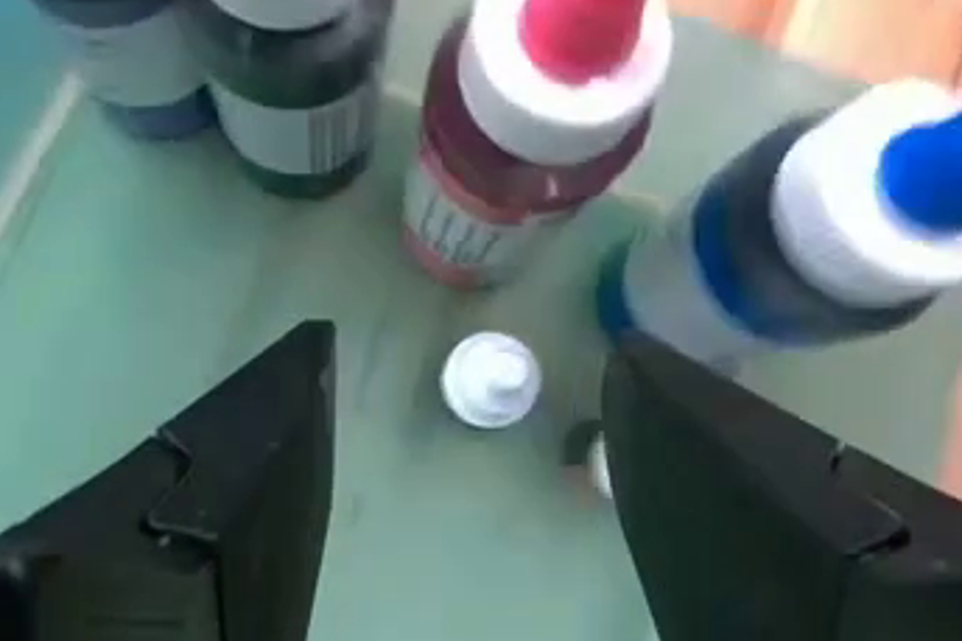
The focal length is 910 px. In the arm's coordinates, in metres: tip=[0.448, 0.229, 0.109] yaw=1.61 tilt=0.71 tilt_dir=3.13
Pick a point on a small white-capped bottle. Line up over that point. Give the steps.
Small white-capped bottle: pixel (487, 379)
Where the gripper would land: (436, 454)
Gap right in the image ≈ 0.007 m
Gap up in the image ≈ 0.009 m
Image right, in the arm's axes = (cos(yaw), sin(yaw)) = (cos(1.61), sin(1.61)) = (-0.039, 0.999)
Image up, in the arm's axes = (-sin(yaw), cos(yaw)) = (-0.999, -0.039)
Move = gap right * image right + gap up * image up = 0.007 * (-0.039, 0.999) + 0.009 * (-0.999, -0.039) = (-0.009, 0.007) m
Goal = tip + move = (0.448, 0.229) + (-0.009, 0.007) = (0.439, 0.236) m
Distance to move = sqrt((-0.009)^2 + 0.007^2) = 0.011 m
Already lined up (within 0.02 m)? 0.011 < 0.02, so yes
